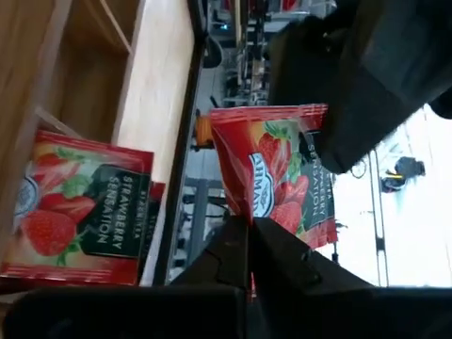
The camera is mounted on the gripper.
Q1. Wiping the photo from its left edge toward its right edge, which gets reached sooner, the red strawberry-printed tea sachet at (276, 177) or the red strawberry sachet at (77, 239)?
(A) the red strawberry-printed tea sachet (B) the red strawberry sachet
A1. B

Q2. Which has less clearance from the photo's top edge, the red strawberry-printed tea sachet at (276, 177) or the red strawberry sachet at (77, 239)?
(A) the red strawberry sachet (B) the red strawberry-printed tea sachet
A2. B

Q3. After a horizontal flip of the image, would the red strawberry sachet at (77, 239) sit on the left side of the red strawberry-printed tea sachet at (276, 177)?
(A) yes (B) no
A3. B

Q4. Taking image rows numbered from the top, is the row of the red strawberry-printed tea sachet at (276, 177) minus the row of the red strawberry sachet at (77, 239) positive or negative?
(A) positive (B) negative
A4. B

